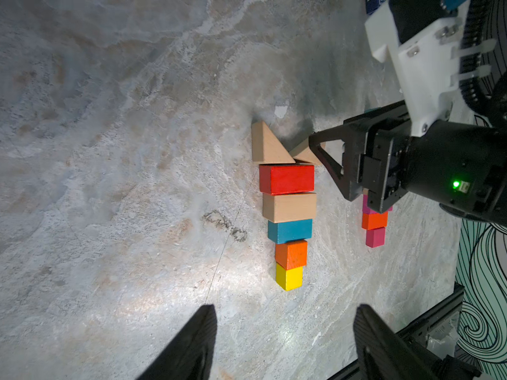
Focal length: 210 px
<question>Checking alignment with the pink cube at (375, 236): does the arm go left or right?</question>
<answer>Should be right.</answer>
<question>How far is the tan bar at (289, 208) in front of your fingers, counting only the gripper's forward direction?</question>
<answer>Looks like 14.8 cm.</answer>
<question>The red bar at (286, 179) closer than 40 cm to the fingertips? Reply YES or NO.</question>
<answer>YES</answer>
<question>How close are the fingertips to the yellow cube at (289, 277), distance-wise?</question>
<answer>Estimated at 17.0 cm.</answer>
<question>What is the distance that the fingertips are from the teal bar at (289, 230)?</question>
<answer>15.7 cm from the fingertips.</answer>
<question>Please report the distance between the fingertips and the orange cube at (291, 254).</question>
<answer>The gap is 15.8 cm.</answer>
<question>Need the left-right offset of the tan bar at (289, 208) wrt the fingertips.</question>
<answer>It's 0.7 cm right.</answer>
